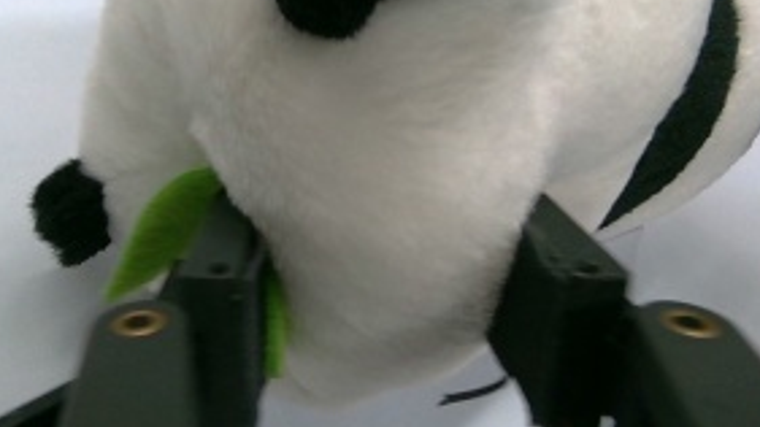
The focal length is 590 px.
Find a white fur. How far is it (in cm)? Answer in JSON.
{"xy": [385, 139], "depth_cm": 7.5}
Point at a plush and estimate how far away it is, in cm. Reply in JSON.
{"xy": [415, 47], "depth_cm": 8.3}
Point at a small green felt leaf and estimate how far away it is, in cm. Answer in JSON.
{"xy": [166, 228], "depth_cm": 10.8}
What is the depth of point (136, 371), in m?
0.060
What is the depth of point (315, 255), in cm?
8.4
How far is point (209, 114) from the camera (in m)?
0.087
